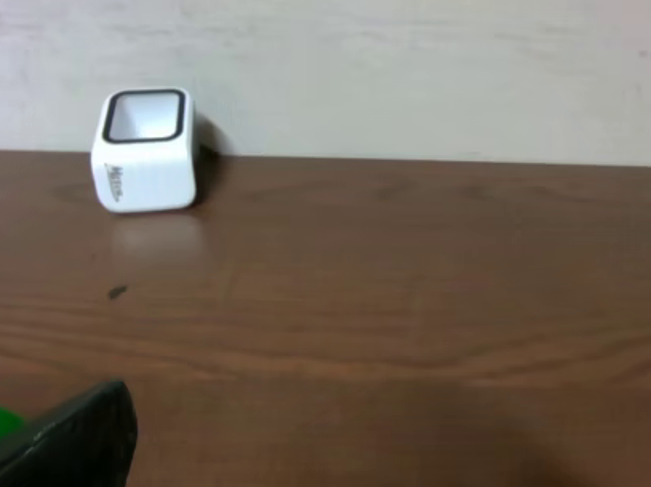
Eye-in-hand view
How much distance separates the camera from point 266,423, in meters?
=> Estimated at 0.299 m.
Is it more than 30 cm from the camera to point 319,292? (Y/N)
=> Y.
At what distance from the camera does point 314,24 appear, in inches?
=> It's about 21.4 in away.
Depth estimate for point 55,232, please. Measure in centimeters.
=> I'd estimate 49.1 cm.
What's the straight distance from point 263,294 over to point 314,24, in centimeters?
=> My estimate is 30.6 cm.
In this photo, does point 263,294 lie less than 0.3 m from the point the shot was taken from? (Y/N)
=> N.
